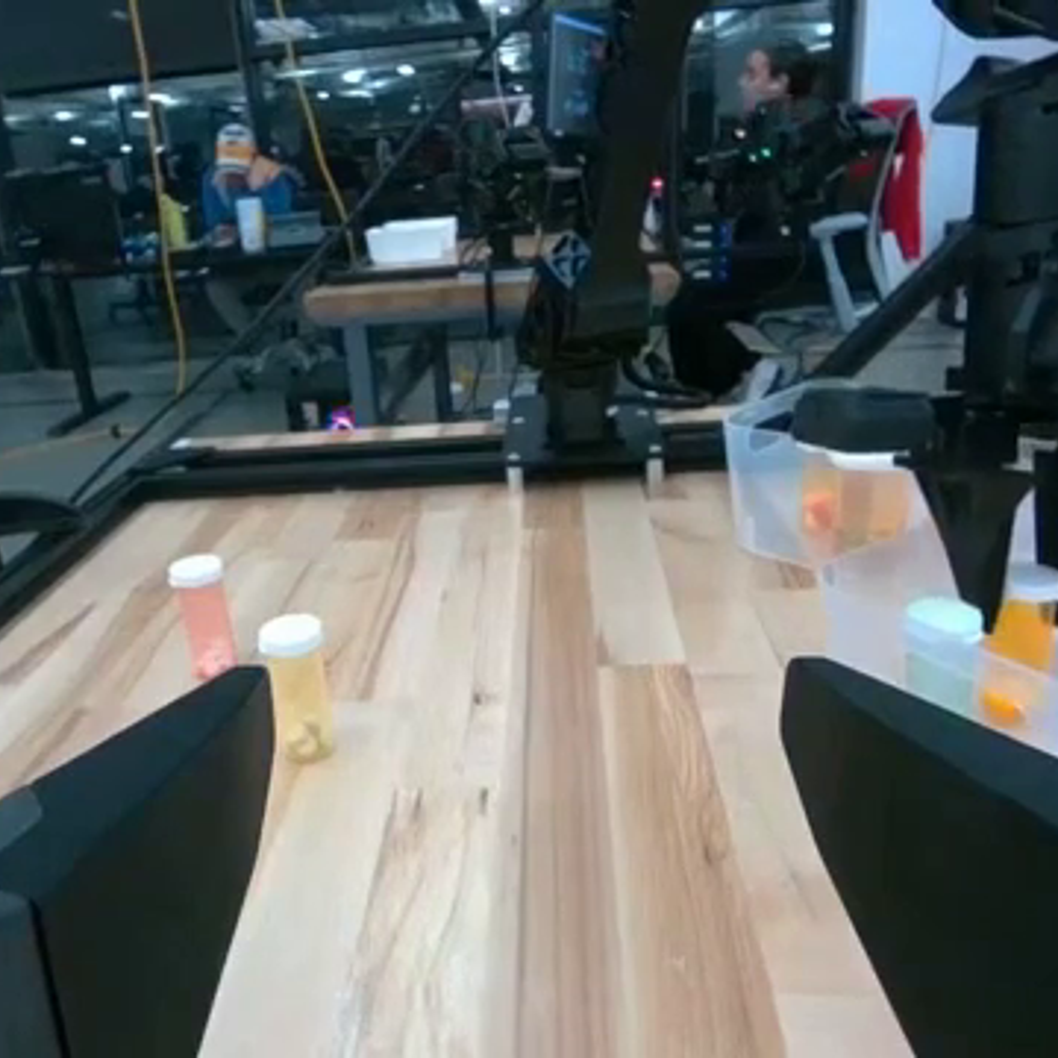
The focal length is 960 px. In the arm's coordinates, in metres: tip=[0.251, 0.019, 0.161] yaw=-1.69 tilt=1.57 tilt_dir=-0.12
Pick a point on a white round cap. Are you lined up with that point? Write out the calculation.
White round cap: at (292, 633)
Spot straight below the gripper: below the picture
Gap right in the picture ≈ -0.082 m
Gap up in the picture ≈ 0.274 m
Picture right, in the arm's axes = (cos(yaw), sin(yaw)) = (cos(-1.69), sin(-1.69)) = (-0.119, -0.993)
Picture up, in the arm's axes = (-sin(yaw), cos(yaw)) = (0.993, -0.119)
Move = gap right × picture right + gap up × picture up = -0.082 × (-0.119, -0.993) + 0.274 × (0.993, -0.119) = (0.282, 0.049) m
New position = tip + move = (0.251, 0.019) + (0.282, 0.049) = (0.533, 0.068) m
Distance to move = √(0.282² + 0.049²) = 0.286 m
Lined up (within 0.02 m)? 0.286 ≥ 0.02, so no
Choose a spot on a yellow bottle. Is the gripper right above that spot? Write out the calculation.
Yellow bottle: at (1035, 583)
Spot straight below the gripper: below the picture
Gap right in the picture ≈ 0.218 m
Gap up in the picture ≈ 0.249 m
Picture right, in the arm's axes = (cos(yaw), sin(yaw)) = (cos(-1.69), sin(-1.69)) = (-0.119, -0.993)
Picture up, in the arm's axes = (-sin(yaw), cos(yaw)) = (0.993, -0.119)
Move = gap right × picture right + gap up × picture up = 0.218 × (-0.119, -0.993) + 0.249 × (0.993, -0.119) = (0.221, -0.246) m
New position = tip + move = (0.251, 0.019) + (0.221, -0.246) = (0.472, -0.227) m
Distance to move = √(0.221² + (-0.246)²) = 0.331 m
Lined up (within 0.02 m)? 0.331 ≥ 0.02, so no
